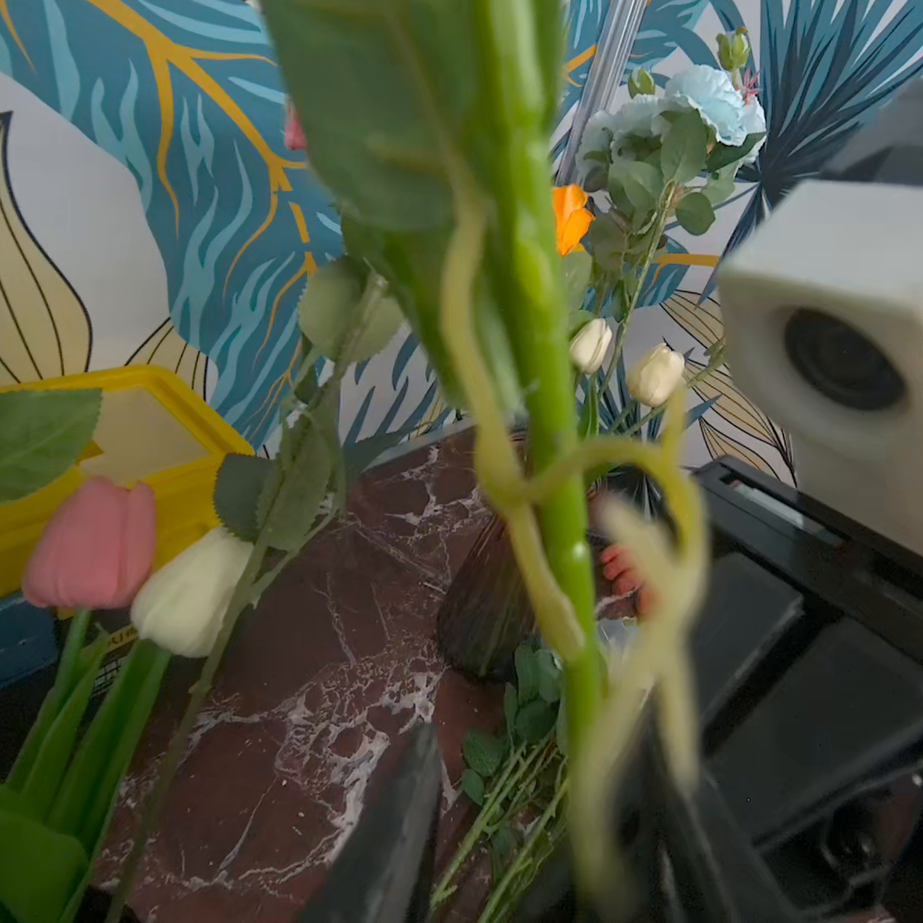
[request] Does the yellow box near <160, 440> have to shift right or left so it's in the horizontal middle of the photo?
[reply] Right
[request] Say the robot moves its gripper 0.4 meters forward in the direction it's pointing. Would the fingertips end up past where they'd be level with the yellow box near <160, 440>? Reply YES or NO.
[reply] YES
